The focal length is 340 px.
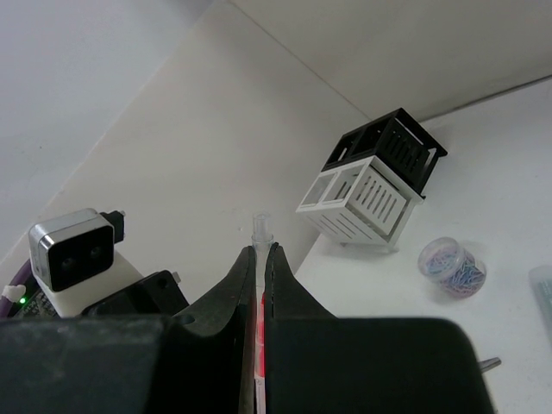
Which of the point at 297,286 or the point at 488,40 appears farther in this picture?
the point at 488,40

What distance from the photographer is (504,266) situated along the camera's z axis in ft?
1.292

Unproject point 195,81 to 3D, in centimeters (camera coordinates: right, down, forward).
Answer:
(-20.0, -31.0, 82.3)

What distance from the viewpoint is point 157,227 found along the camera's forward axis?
78.4cm

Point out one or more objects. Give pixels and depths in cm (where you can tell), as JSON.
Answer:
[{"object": "white organizer", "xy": [367, 202], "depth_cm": 56.3}, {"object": "mesh holder", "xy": [392, 142]}]

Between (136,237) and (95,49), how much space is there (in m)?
0.435

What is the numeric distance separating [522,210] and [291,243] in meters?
0.540

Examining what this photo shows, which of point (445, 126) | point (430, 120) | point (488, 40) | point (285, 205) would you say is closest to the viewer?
point (488, 40)

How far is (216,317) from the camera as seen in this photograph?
0.074 m

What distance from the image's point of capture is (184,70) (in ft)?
2.679

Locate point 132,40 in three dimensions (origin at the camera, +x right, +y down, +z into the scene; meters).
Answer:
(-0.339, -0.394, 0.786)

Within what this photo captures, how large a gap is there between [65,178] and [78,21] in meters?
0.355

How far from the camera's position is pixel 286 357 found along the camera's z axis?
0.100 ft

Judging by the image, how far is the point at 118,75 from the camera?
0.774 meters

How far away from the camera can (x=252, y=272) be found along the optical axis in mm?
109

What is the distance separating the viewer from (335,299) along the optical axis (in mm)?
631

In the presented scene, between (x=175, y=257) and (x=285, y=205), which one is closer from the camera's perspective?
(x=175, y=257)

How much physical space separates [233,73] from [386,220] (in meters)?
0.540
